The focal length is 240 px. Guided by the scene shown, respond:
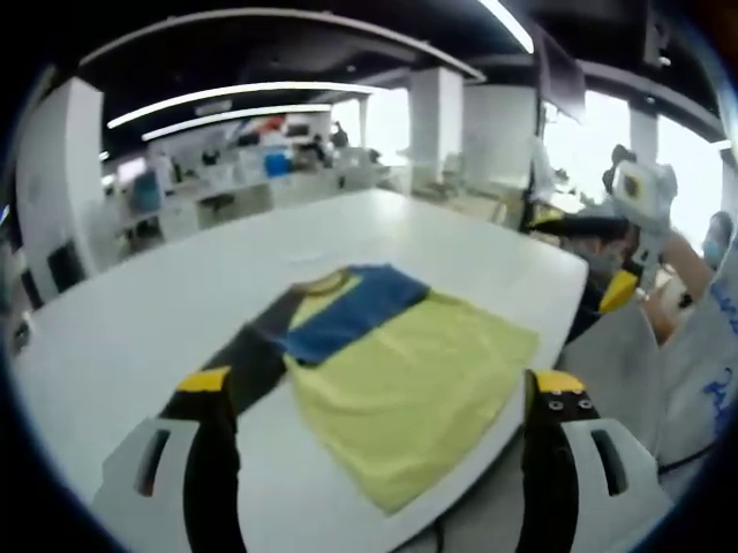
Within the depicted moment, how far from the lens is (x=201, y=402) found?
63 millimetres

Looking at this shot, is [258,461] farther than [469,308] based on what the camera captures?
No

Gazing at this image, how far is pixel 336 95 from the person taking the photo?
16.789ft

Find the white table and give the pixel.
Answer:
[162, 288]

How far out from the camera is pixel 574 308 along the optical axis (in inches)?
16.79

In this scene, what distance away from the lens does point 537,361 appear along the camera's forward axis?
322 mm

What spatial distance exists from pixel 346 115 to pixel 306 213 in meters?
6.070

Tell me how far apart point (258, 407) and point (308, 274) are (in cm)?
35.1

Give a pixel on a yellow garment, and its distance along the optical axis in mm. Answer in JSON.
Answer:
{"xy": [404, 380], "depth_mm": 315}

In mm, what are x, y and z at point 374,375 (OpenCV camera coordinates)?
(-5, 149, 325)

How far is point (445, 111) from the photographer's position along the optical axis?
12.132 feet

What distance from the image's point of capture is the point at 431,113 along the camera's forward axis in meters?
3.786

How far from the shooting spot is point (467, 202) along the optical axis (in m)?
4.057

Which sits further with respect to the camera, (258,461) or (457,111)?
(457,111)

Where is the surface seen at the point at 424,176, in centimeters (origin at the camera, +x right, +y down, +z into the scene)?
(78.1, -154.5, 383.3)

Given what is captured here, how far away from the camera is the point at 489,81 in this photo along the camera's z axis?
11.773 feet

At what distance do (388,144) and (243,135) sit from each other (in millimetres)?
3623

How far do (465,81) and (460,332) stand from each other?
5.744 metres

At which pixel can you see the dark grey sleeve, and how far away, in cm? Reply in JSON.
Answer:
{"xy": [248, 351], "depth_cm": 34.6}
